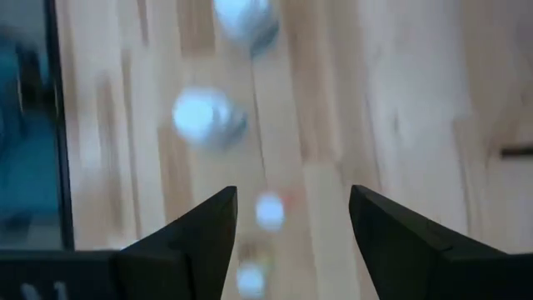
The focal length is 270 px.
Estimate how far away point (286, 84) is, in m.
0.31
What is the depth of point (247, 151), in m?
0.32
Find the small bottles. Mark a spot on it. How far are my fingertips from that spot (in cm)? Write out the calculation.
Where the fingertips would meet: at (294, 197), depth: about 10.9 cm
Small bottles: at (268, 210), depth: about 24.7 cm
Ahead = object depth - fingertip depth = 24.7 - 10.9 = 13.8 cm
Right of the fingertips: about -1.1 cm
Down from the fingertips: about 3.5 cm
Distance = sqrt(ahead^2 + right^2 + down^2) = sqrt(13.8^2 + (-1.1)^2 + 3.5^2) = 14.3 cm
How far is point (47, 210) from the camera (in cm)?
37.3
